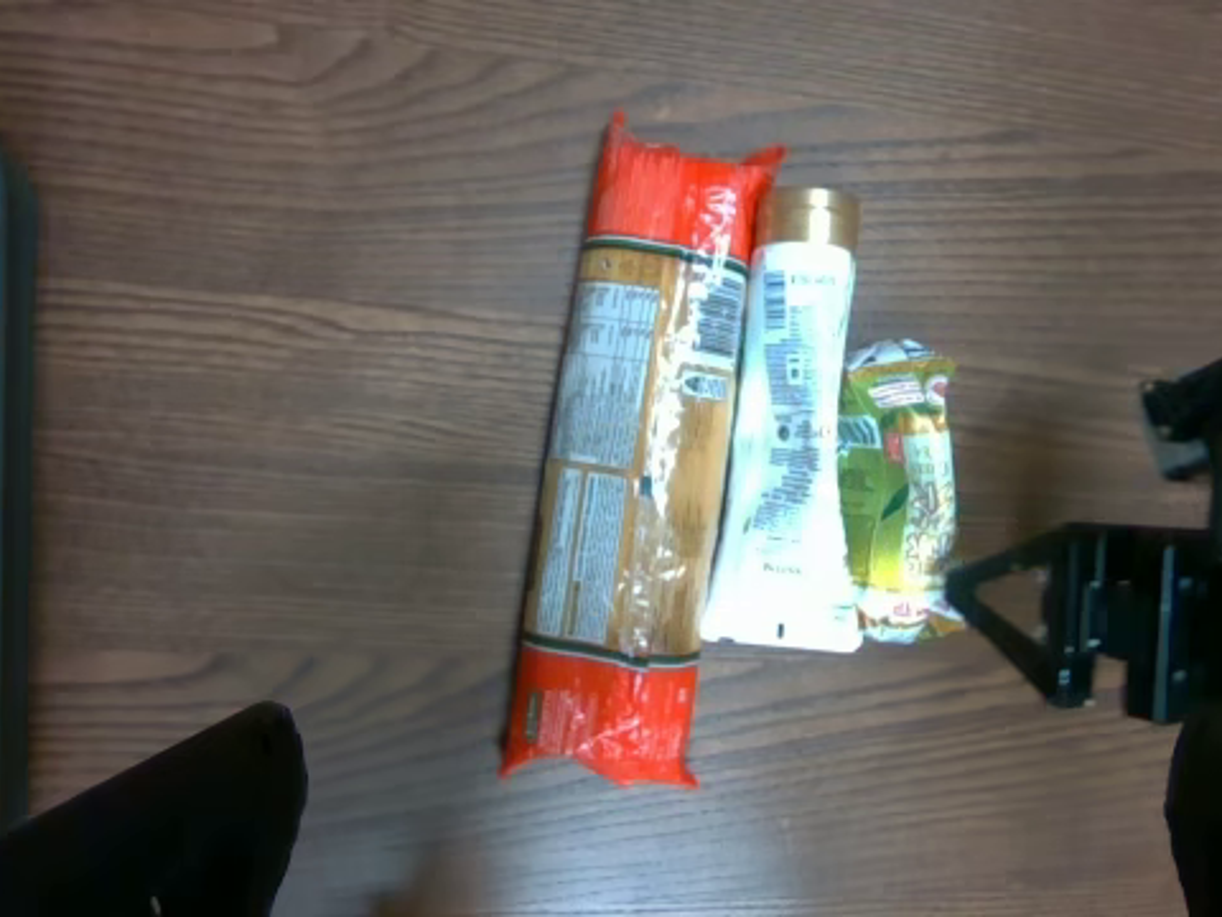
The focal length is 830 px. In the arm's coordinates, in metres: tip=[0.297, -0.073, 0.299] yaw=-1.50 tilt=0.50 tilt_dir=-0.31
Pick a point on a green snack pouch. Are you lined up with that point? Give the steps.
Green snack pouch: pixel (899, 495)
Spot straight below the gripper: (595, 543)
Error right in the image ≈ 0.135 m
Error up in the image ≈ 0.022 m
Image right, in the arm's axes = (cos(yaw), sin(yaw)) = (cos(-1.50), sin(-1.50)) = (0.071, -0.997)
Image up, in the arm's axes = (-sin(yaw), cos(yaw)) = (0.997, 0.071)
Move = error right × image right + error up × image up = 0.135 × (0.071, -0.997) + 0.022 × (0.997, 0.071) = (0.032, -0.133) m
New position = tip + move = (0.297, -0.073) + (0.032, -0.133) = (0.329, -0.206) m
Distance to move = √(0.032² + (-0.133)²) = 0.137 m
Lined up (within 0.02 m)? 0.137 ≥ 0.02, so no
